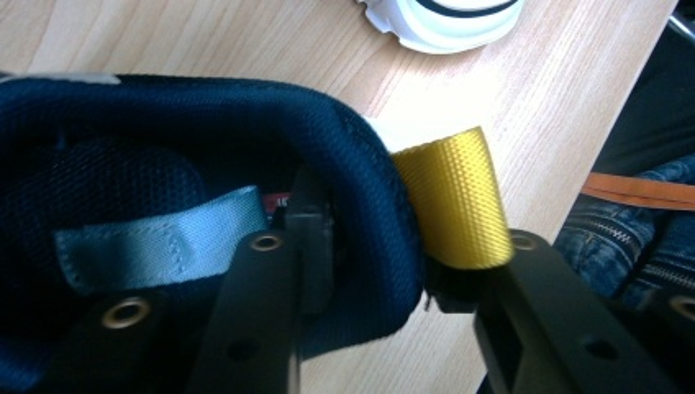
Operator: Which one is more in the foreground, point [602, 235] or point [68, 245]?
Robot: point [68, 245]
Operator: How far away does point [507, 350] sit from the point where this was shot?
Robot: about 0.069 metres
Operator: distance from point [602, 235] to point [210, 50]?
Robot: about 0.257 metres
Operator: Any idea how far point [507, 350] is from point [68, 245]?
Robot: about 0.103 metres
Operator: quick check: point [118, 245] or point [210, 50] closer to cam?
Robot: point [118, 245]
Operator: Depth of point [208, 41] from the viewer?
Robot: about 0.154 metres
